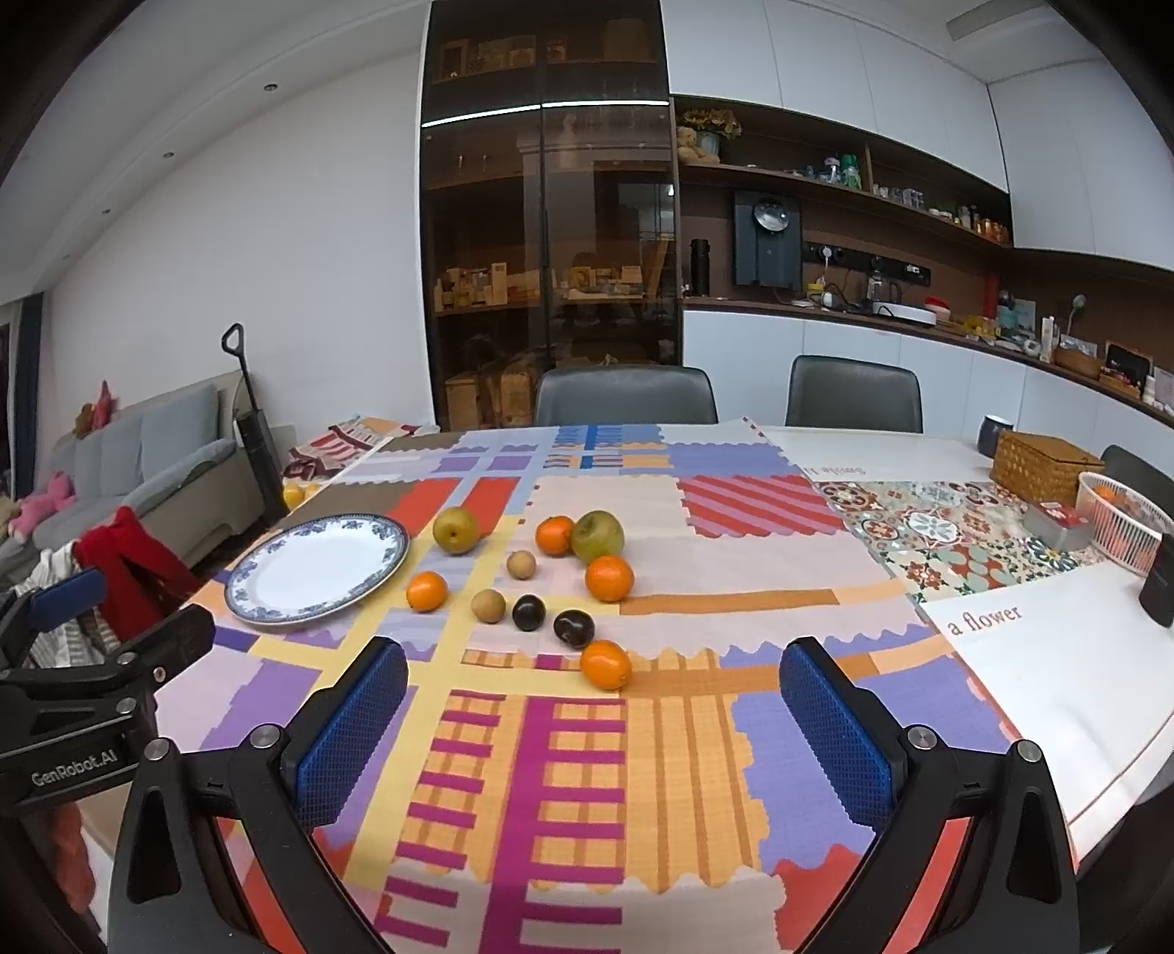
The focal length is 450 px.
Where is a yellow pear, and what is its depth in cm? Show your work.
Location: (456, 528)
Endpoints: (438, 514), (473, 548)
Apparent size = sqrt((473 - 438)^2 + (548 - 514)^2) = 49 px
Physical size: about 4.9 cm
Depth = focal length * physical size / apparent size = 450 * 4.9 / 49 = 45.0 cm
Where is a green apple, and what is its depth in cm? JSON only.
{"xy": [596, 536], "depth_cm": 40.5}
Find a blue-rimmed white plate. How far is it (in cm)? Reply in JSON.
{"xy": [254, 606], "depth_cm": 33.8}
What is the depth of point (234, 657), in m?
0.289
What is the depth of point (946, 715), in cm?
22.1
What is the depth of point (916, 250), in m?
1.402
